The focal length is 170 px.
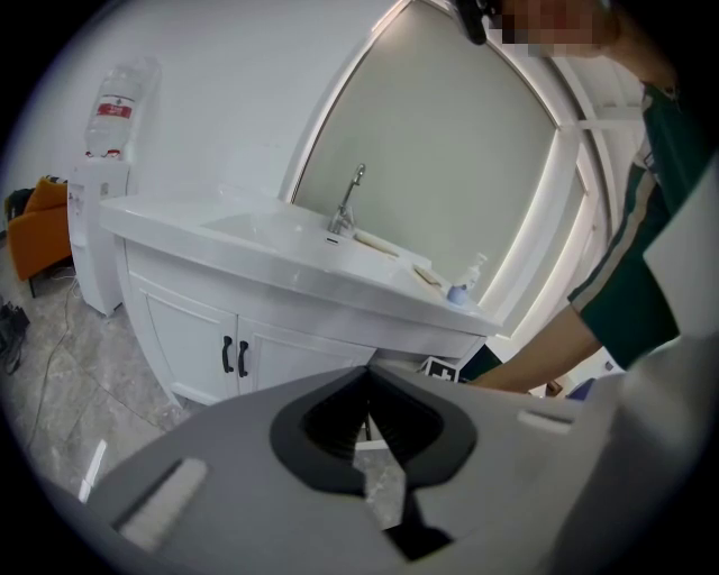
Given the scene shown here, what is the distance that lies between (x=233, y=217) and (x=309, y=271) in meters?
0.325

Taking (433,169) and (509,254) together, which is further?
(509,254)

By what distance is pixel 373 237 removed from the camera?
72.5 cm

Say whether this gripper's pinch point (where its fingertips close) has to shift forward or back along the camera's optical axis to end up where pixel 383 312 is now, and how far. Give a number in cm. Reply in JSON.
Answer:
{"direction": "forward", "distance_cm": 18.4}

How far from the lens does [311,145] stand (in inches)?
24.80

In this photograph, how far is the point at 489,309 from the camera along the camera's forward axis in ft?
3.943

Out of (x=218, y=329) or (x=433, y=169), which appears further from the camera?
(x=433, y=169)

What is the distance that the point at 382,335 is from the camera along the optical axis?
33.6 cm

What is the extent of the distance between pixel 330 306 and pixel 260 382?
288mm

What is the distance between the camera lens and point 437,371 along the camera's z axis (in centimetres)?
28.3

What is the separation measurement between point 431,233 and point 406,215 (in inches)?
7.82

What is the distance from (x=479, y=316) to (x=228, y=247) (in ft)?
1.737

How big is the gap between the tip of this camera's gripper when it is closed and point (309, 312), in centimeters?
20.0

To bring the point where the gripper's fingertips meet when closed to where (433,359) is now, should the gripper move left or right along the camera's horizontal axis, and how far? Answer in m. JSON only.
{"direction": "right", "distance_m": 0.132}

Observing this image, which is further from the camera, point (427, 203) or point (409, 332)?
point (427, 203)

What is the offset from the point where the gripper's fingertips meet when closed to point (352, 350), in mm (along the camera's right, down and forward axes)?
(-28, 84, 236)

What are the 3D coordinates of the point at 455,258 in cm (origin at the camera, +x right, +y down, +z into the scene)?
(62.3, -18.4, 103.1)

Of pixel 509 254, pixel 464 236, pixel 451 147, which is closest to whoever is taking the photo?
pixel 451 147

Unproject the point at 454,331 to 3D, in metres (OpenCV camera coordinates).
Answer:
(0.226, 0.111, 0.375)

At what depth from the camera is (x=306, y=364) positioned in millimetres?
342

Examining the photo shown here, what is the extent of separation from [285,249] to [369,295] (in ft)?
1.374

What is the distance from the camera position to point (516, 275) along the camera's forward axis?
105.0cm

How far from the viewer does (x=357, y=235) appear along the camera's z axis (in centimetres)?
68.1

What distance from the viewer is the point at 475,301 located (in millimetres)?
1259

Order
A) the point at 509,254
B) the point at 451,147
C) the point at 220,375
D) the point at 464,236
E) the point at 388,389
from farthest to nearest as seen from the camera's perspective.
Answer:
the point at 509,254 > the point at 464,236 > the point at 451,147 > the point at 220,375 > the point at 388,389

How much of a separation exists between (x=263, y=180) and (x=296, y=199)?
20.0cm

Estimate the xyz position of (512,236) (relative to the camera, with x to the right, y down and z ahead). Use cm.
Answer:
(118.5, -39.4, 103.8)
